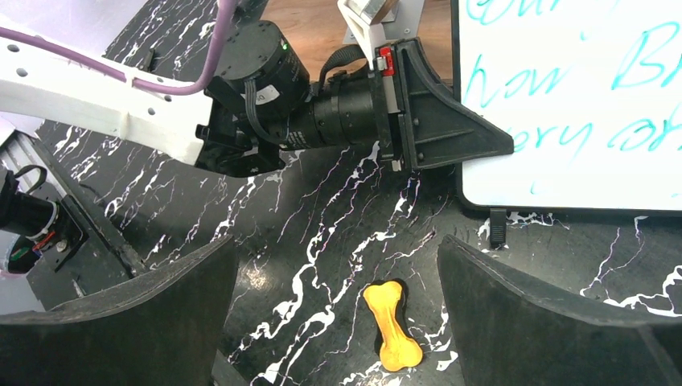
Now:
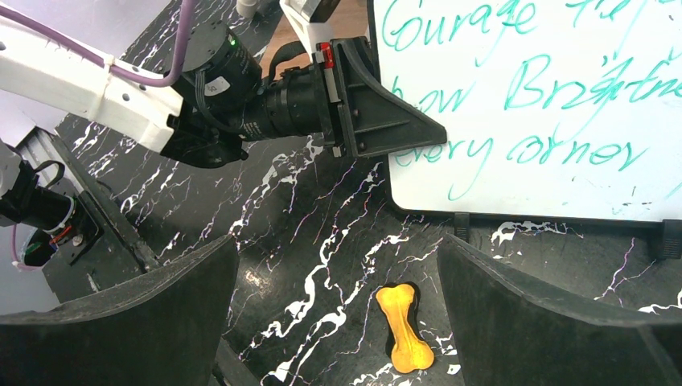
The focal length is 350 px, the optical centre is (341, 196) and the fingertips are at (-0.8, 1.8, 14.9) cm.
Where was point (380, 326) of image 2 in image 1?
[369, 324]
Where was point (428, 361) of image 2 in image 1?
[416, 358]
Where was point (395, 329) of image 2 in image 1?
[384, 328]
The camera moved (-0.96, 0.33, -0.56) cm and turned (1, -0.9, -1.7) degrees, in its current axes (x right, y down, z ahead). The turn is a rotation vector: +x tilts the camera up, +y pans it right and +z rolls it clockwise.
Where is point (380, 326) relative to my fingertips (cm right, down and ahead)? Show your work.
Match in image 1: (369, 324)
Lens distortion: small
With the camera's turn undone = (369, 324) rotated by (-1, 0.9, 1.7) degrees = (371, 332)
Disparity in x = 371 - 380 = -9 px, too small to triangulate
Depth by eye ≈ 33.4 cm
Right of the camera = (x - centre x) × depth / focal length = (380 - 341) × 33.4 / 350 = 3.7 cm
Down from the camera = (y - centre y) × depth / focal length = (326 - 196) × 33.4 / 350 = 12.4 cm
Offset = (right, down, depth) - fingertips = (3.7, 12.4, 33.4) - (-0.8, 1.8, 14.9) = (4.5, 10.6, 18.5) cm
Between the fingers? no
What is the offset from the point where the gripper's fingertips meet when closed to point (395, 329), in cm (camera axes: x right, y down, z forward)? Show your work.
Match in image 1: (384, 328)
Lens distortion: small
With the camera's turn undone = (384, 328) rotated by (-1, 0.9, 1.7) degrees = (386, 337)
Disparity in x = 386 - 395 = -9 px, too small to triangulate
Depth by eye ≈ 30.2 cm
Right of the camera = (x - centre x) × depth / focal length = (395 - 341) × 30.2 / 350 = 4.7 cm
Down from the camera = (y - centre y) × depth / focal length = (329 - 196) × 30.2 / 350 = 11.5 cm
Offset = (right, down, depth) - fingertips = (4.7, 11.5, 30.2) - (-0.8, 1.8, 14.9) = (5.5, 9.7, 15.3) cm
Between the fingers? no
